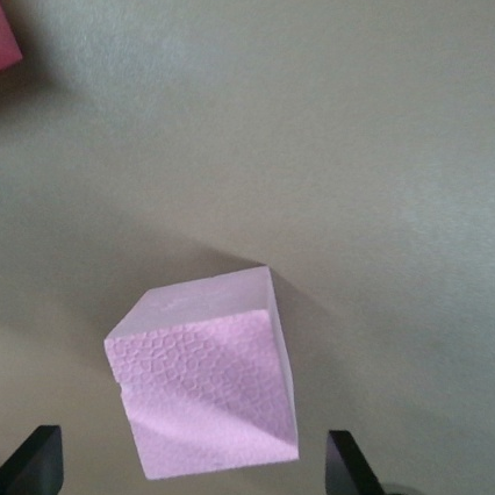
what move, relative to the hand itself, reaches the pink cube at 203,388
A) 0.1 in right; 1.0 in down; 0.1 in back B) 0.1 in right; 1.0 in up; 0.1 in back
B)
